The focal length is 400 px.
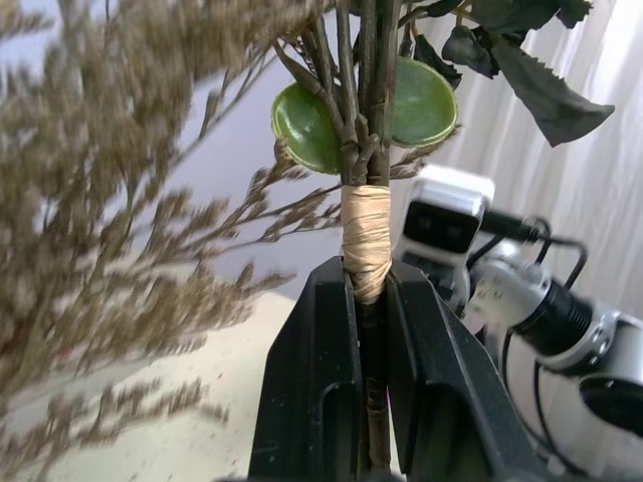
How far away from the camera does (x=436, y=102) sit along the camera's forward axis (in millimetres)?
99

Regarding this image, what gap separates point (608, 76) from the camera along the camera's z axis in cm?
81.7

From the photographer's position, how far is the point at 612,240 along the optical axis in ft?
2.74

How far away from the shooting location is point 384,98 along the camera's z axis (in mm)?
88

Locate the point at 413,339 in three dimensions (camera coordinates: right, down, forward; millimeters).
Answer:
(15, 16, 66)

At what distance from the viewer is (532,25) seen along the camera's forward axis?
0.13 m

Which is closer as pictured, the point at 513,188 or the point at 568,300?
the point at 568,300

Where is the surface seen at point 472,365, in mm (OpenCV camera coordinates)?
(24, 20, 64)

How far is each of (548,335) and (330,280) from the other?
287 millimetres

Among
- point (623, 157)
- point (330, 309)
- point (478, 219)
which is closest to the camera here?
point (330, 309)

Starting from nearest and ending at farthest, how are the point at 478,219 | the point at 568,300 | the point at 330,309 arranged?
the point at 330,309 < the point at 478,219 < the point at 568,300

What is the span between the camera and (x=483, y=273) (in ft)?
0.99

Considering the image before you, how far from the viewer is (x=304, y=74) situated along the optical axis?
0.308 ft

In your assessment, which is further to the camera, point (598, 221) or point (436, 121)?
point (598, 221)

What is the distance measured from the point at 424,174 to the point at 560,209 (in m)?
0.78

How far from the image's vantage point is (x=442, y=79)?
0.331ft

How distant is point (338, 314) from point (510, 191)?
0.93 meters

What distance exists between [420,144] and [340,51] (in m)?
0.03

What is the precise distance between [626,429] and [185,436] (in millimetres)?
357

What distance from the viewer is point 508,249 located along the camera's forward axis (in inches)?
11.98

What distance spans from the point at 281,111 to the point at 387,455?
3.29 inches

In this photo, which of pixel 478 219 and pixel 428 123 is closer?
pixel 428 123

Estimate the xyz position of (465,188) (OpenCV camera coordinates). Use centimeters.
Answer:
(8.4, -3.3, 22.9)
